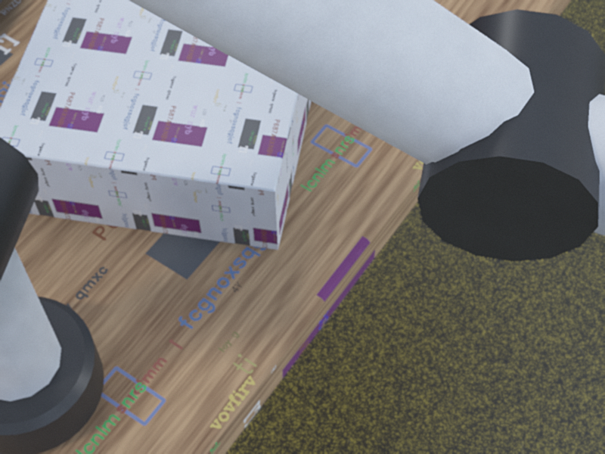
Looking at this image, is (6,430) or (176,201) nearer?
(6,430)

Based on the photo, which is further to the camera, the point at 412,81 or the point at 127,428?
the point at 127,428

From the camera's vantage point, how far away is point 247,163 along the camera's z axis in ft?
1.727

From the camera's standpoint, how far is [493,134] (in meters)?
0.304

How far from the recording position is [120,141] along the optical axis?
1.754 ft

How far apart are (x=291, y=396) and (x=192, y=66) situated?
81.7 centimetres

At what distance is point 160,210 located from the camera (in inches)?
21.72

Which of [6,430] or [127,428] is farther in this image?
[127,428]

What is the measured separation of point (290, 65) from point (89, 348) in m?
0.264

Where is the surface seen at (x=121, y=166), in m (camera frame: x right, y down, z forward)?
(-0.095, -0.032, 0.526)

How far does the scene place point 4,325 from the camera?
426mm

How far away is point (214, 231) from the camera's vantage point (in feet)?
1.838

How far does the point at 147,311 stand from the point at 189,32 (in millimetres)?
293

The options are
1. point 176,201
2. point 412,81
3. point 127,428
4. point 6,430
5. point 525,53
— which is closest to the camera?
point 412,81

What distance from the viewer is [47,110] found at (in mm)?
547

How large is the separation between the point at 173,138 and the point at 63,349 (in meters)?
0.126

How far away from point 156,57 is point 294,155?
3.78 inches

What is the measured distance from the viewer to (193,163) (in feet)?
1.727

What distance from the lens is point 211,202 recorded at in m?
0.536

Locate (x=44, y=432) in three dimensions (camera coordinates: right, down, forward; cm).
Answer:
(-12.4, 9.8, 48.0)

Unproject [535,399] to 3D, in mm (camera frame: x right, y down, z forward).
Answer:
(304, 225, 1312)

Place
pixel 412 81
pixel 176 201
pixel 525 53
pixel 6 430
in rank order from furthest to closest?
pixel 176 201
pixel 6 430
pixel 525 53
pixel 412 81

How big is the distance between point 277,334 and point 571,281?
957 mm
